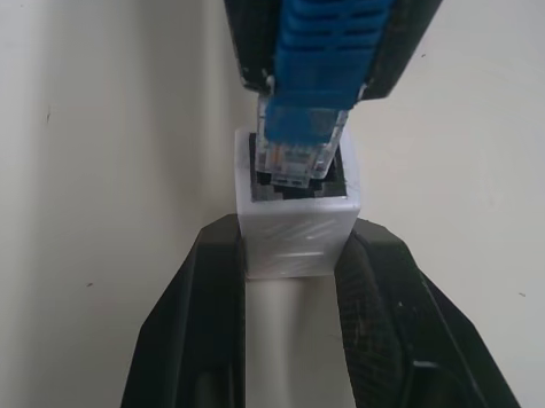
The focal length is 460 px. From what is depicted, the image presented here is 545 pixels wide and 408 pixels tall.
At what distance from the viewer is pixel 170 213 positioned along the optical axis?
108 millimetres

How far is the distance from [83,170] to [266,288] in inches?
2.15

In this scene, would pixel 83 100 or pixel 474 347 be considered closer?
pixel 474 347

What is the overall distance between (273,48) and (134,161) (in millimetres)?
69

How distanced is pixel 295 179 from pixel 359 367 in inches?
1.34

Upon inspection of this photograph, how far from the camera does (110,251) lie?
0.10 meters

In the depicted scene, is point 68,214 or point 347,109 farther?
point 68,214

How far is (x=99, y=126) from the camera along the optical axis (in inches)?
4.56

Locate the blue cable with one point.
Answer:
(336,5)

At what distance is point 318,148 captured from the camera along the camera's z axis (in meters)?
0.07

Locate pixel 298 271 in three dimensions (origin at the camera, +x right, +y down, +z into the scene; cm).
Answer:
(0.5, 1.4, 9.4)

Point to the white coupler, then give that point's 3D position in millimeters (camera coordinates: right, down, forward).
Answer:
[296, 222], at (4, 3, 80)

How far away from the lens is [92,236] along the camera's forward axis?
0.11 metres

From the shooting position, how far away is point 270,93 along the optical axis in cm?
6.0

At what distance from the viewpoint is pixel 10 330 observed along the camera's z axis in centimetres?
9.8

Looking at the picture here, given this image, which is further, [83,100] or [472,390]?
[83,100]

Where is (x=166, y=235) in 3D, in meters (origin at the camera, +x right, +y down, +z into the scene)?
(-0.025, 0.007, 0.107)

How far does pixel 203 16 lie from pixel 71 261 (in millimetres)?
78

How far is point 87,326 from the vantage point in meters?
0.10
